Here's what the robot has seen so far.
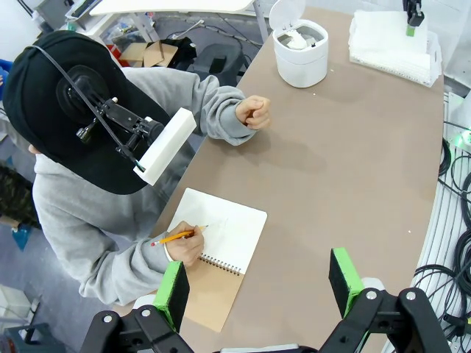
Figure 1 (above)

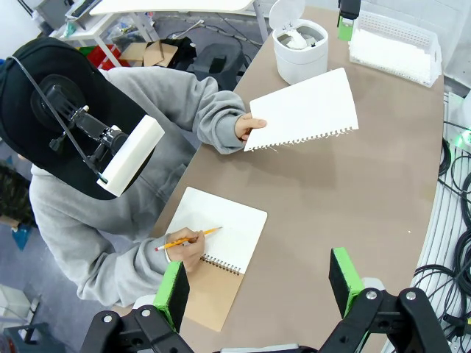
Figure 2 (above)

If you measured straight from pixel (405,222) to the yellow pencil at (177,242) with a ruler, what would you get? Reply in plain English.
Best guess: 0.488m.
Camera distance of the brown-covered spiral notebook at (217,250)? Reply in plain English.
Looks like 0.564m.
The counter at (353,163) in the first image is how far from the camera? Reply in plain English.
Estimated at 0.573m.
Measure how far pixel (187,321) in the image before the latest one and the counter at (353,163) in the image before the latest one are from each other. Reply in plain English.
They're about 0.516m apart.
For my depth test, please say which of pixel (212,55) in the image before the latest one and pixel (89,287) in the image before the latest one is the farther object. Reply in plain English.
Pixel (212,55) in the image before the latest one is the farther one.
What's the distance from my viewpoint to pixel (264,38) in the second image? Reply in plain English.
1.340m, roughly.
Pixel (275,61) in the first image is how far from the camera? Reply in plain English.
0.743m, roughly.
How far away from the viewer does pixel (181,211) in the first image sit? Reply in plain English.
Looks like 0.623m.
